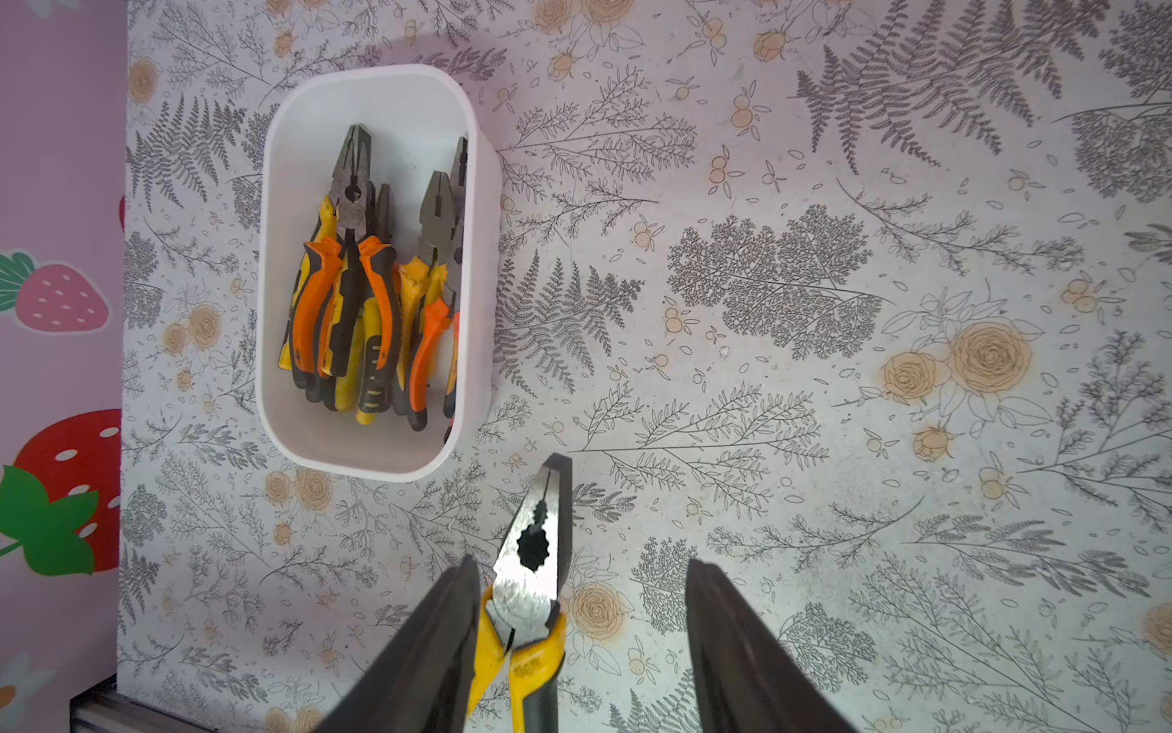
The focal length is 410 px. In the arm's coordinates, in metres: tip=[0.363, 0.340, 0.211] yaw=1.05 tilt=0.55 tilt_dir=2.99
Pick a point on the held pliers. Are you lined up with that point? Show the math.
Held pliers: pixel (530, 571)
Where the gripper would land: (640, 450)
Offset right in the image ~ -0.025 m
Offset up in the image ~ -0.013 m
Image right, in the arm's axes = (cos(yaw), sin(yaw)) = (cos(1.05), sin(1.05)) = (0.498, 0.867)
Image up, in the arm's axes = (-sin(yaw), cos(yaw)) = (-0.867, 0.498)
Move = offset right * image right + offset up * image up = -0.025 * (0.498, 0.867) + (-0.013) * (-0.867, 0.498) = (-0.001, -0.028) m
New position = tip + move = (0.363, 0.340) + (-0.001, -0.028) = (0.362, 0.312) m
Length of the move = sqrt((-0.001)**2 + (-0.028)**2) = 0.028 m
Lined up (within 0.02 m)? 0.028 >= 0.02, so no
